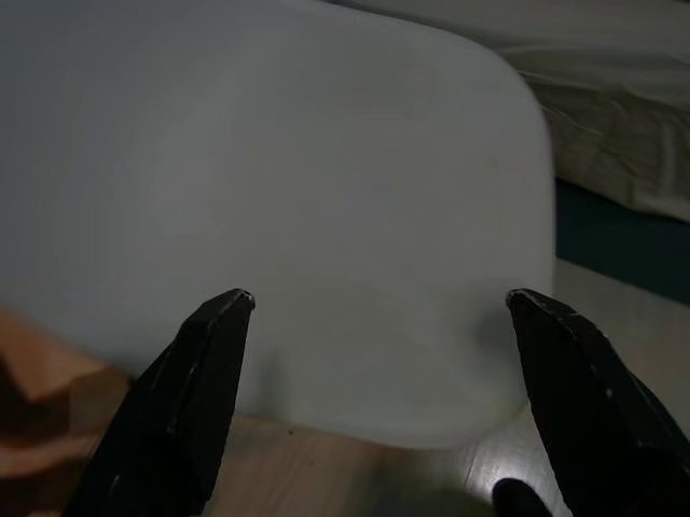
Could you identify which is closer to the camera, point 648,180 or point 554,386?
point 554,386

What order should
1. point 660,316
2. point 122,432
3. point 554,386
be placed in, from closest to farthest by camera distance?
point 122,432 < point 554,386 < point 660,316

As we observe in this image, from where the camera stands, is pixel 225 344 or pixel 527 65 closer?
pixel 225 344

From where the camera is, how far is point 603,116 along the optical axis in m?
0.48

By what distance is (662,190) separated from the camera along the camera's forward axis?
0.53 metres

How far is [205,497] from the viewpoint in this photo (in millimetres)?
77

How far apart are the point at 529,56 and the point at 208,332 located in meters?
0.51

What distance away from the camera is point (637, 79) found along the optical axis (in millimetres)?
439

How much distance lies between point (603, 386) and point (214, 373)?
0.07 metres

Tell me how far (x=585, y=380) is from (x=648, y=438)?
14mm

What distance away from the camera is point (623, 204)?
0.58 metres

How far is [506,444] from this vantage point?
693 millimetres

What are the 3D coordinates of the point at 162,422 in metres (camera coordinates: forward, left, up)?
(0.067, 0.028, -0.025)

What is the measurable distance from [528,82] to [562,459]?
49.5 cm

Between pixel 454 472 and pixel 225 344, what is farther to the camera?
pixel 454 472

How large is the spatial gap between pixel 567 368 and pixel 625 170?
55.2 centimetres

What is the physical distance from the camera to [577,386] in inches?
3.16

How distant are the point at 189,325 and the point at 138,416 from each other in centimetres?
2.2

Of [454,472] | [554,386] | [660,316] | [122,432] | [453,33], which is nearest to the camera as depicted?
[122,432]

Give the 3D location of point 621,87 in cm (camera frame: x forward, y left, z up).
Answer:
(45.1, -28.3, 17.9)

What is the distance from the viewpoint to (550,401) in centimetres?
9.0

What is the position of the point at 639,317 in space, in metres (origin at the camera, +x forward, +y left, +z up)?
(0.811, -0.542, -0.104)

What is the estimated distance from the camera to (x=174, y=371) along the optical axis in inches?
2.98
